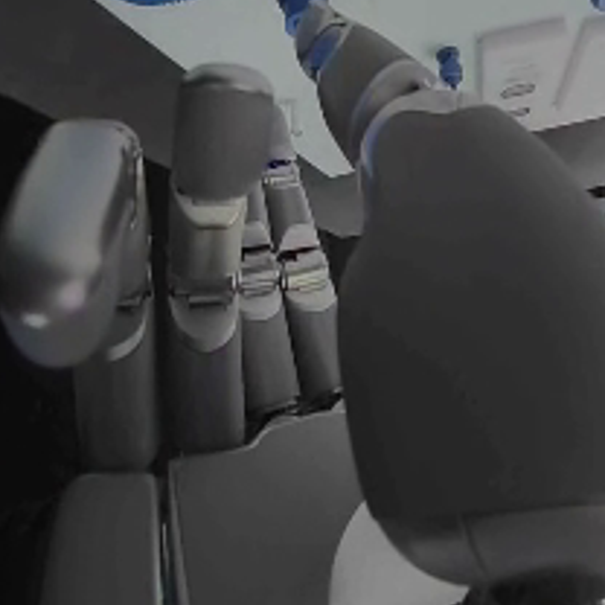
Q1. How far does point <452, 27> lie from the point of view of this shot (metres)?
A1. Seen from the camera, point <452, 27> lies at a depth of 0.170 m.

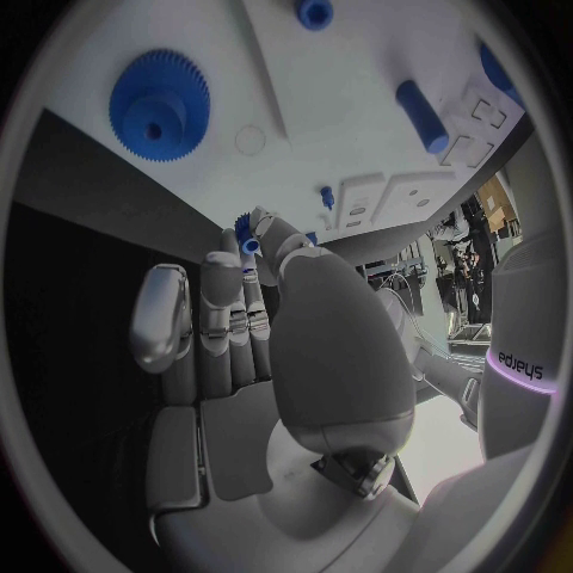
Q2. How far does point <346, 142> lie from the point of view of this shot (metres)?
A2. Seen from the camera, point <346, 142> lies at a depth of 0.108 m.

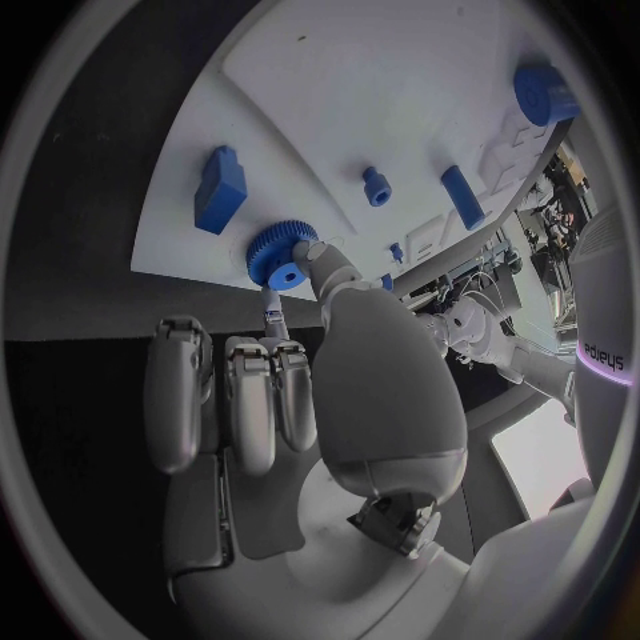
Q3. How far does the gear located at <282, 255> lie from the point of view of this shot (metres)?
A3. Seen from the camera, the gear located at <282, 255> lies at a depth of 0.126 m.

